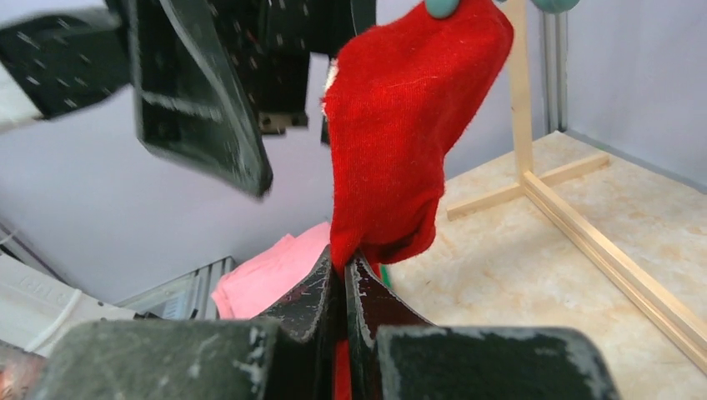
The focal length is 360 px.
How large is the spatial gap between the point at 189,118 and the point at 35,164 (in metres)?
0.602

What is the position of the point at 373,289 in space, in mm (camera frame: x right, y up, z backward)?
(5, -23, -96)

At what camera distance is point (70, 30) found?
0.209m

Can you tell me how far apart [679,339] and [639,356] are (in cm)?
3.8

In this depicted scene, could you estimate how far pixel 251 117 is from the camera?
0.414 ft

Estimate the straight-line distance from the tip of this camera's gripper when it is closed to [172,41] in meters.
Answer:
0.116

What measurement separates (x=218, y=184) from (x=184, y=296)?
0.222 metres

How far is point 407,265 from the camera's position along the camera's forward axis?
1.829 ft

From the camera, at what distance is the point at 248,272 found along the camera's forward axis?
2.021ft

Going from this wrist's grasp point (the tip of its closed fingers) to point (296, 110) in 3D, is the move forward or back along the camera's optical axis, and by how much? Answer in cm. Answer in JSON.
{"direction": "forward", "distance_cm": 7.5}

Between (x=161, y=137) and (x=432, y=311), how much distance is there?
0.408 meters

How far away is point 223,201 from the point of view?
2.211 feet

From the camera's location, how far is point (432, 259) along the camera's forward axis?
1.807 feet

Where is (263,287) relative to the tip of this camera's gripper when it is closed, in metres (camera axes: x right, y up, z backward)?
(-0.136, -0.113, -0.413)

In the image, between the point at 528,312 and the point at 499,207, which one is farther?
the point at 499,207

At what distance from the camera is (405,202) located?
4.84 inches

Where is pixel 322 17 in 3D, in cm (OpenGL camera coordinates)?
(-1.8, 10.3, -20.0)

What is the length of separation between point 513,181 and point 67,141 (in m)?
0.740

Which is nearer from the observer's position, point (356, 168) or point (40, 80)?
point (356, 168)

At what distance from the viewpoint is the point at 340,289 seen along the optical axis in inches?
4.19

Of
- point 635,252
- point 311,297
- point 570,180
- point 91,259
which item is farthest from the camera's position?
point 91,259

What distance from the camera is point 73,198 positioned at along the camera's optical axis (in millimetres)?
608

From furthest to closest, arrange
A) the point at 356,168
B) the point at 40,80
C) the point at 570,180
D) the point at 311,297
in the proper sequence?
the point at 570,180
the point at 40,80
the point at 356,168
the point at 311,297

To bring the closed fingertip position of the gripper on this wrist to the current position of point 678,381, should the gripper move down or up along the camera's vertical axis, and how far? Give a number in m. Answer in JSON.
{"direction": "down", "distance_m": 0.144}

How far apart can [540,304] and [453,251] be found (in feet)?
0.481

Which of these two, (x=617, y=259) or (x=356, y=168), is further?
(x=617, y=259)

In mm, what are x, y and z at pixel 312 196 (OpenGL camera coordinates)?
(-81, 12, -710)
